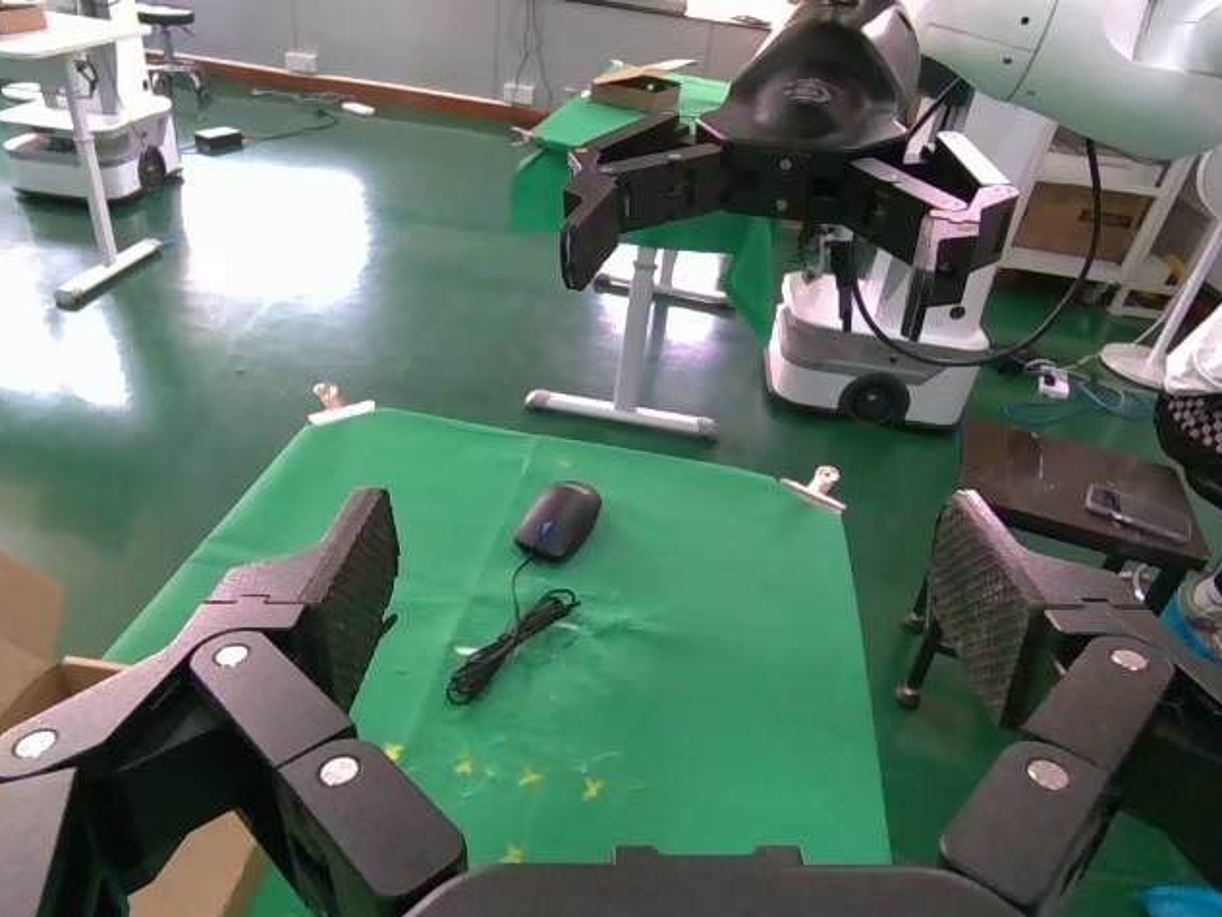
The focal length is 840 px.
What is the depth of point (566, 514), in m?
0.801
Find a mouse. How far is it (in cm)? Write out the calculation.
Pixel: (562, 512)
Edges: (532, 506), (587, 534)
Size in the image = sqrt((587 - 532)^2 + (534 - 506)^2) = 62 px
True size: about 6.0 cm
Depth = focal length * true size / size in the image = 840 * 6.0 / 62 = 81.3 cm
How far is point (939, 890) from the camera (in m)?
0.070
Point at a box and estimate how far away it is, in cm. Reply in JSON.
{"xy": [1058, 217], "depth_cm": 302.7}
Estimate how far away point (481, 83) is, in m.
4.349
